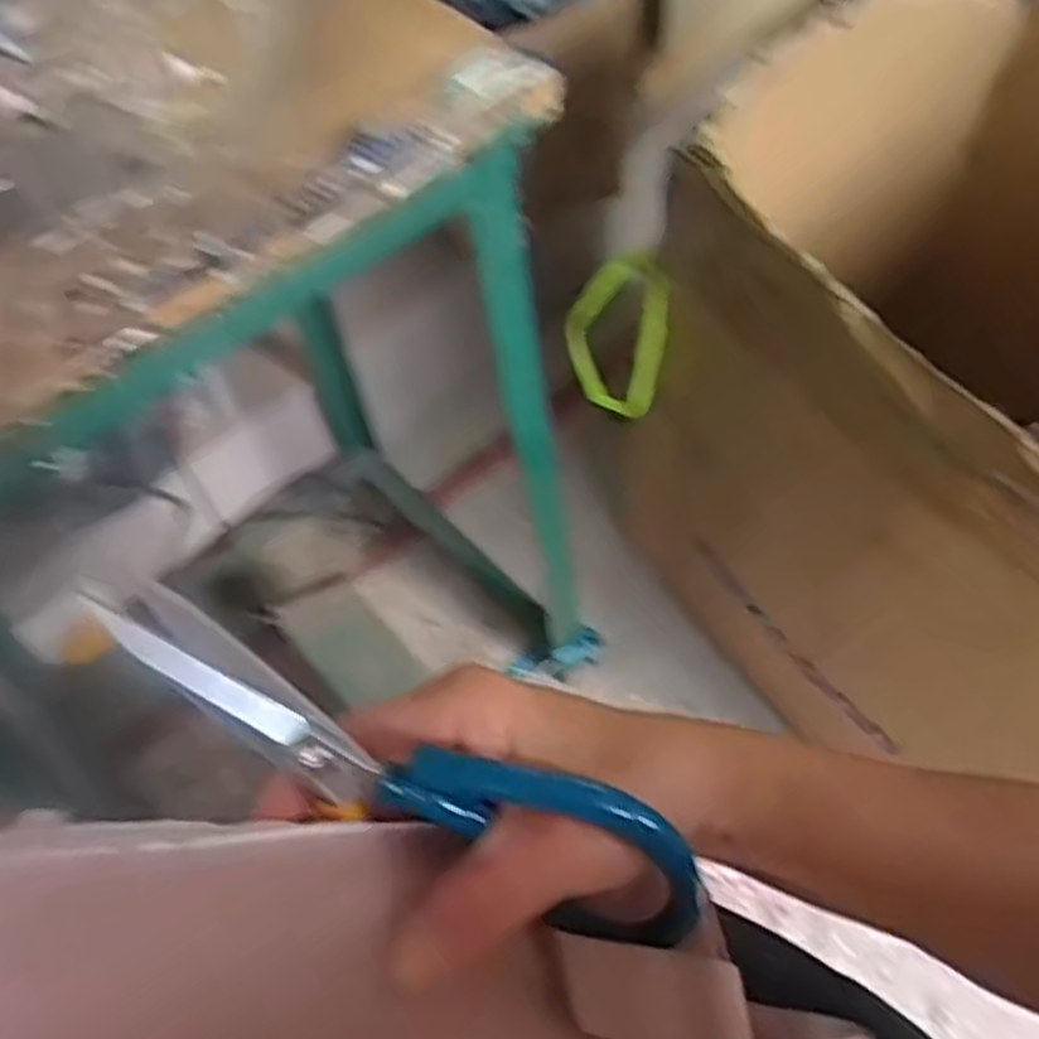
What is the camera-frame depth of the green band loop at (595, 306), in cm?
88.3
